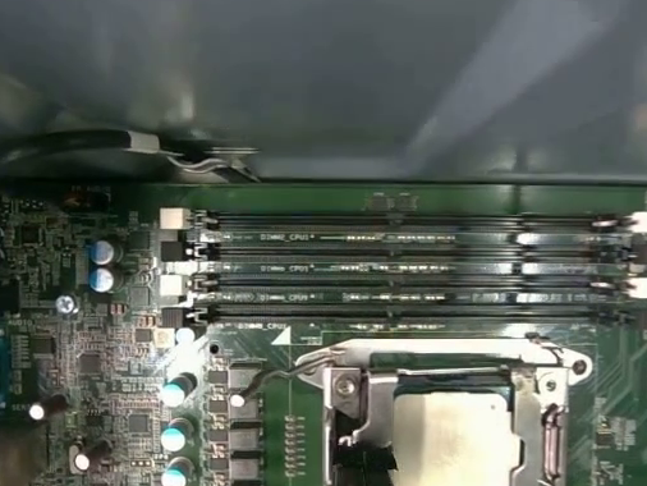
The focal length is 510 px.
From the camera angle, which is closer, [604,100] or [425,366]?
[604,100]

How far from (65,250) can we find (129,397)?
0.056m

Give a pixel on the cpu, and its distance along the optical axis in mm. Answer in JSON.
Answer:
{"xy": [460, 436], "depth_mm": 167}

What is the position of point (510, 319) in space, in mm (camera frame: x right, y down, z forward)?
(66, 27, 174)

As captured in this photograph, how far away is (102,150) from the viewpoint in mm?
134

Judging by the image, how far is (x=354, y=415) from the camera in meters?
0.170

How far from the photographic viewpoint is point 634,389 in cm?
17.6

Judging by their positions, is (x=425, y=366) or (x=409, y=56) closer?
(x=409, y=56)

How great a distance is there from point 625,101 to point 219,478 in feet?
0.539

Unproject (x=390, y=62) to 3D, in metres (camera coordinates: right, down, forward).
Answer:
(0.010, -0.028, 0.079)

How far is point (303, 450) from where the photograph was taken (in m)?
0.175

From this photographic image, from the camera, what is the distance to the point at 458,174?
16.9cm

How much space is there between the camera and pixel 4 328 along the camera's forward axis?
17.4 cm

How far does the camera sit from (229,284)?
0.568 ft

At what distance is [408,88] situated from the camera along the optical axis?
3.52 inches

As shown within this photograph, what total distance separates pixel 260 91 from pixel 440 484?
0.142 metres

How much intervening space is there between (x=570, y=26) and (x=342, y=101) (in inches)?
1.76
